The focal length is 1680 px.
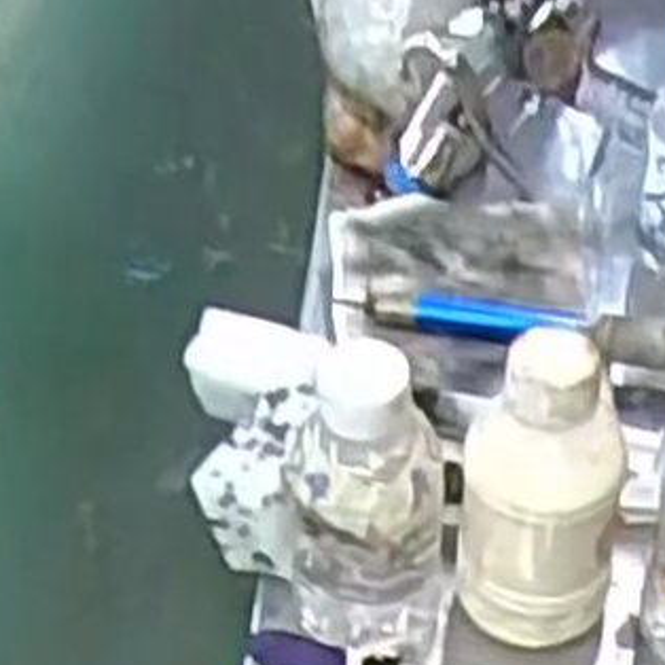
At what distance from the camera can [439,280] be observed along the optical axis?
2.540ft

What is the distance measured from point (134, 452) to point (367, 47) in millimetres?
236

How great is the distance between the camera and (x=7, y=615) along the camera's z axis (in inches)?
28.17

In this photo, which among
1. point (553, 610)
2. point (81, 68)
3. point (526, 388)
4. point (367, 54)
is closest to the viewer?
point (526, 388)

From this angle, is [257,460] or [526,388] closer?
[526,388]

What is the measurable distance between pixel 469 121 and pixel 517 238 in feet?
0.238

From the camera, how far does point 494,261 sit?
777mm

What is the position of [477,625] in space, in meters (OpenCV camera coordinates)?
(0.057, 0.114, 0.646)

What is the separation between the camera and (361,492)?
58.0cm

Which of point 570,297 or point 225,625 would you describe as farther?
point 570,297

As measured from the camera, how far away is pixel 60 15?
1.055 m

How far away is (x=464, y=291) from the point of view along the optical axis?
76.8 centimetres

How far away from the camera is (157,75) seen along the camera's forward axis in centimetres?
99.4

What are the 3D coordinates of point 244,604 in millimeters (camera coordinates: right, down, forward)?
(-37, 113, 691)

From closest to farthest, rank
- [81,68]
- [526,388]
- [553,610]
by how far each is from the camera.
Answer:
[526,388] < [553,610] < [81,68]

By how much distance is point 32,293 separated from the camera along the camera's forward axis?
2.833 ft

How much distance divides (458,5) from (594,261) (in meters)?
0.145

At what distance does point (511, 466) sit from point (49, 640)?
237 mm

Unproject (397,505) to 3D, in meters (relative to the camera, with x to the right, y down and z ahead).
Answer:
(0.023, 0.060, 0.586)

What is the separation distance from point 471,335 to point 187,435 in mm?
135

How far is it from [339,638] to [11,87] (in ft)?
1.711

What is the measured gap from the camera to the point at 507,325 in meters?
0.748

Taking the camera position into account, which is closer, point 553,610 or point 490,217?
point 553,610
